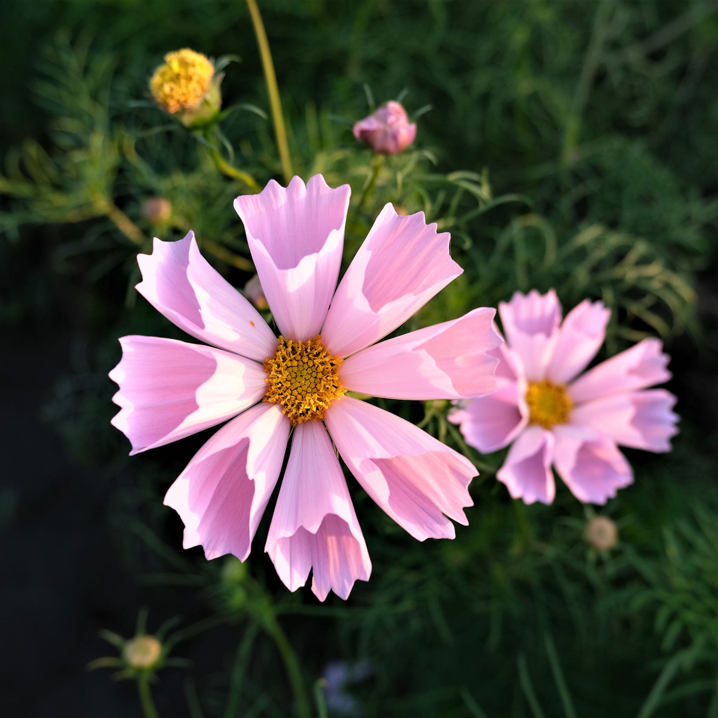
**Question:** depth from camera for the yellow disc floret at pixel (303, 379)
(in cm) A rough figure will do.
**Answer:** Roughly 17cm from the viewpoint.

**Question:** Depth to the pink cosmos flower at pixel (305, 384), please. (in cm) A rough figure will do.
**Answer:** 17cm.

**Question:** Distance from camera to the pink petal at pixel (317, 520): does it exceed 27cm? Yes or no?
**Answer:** No.

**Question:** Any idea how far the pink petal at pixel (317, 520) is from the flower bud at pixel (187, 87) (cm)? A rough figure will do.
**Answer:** Somewhere around 8cm.

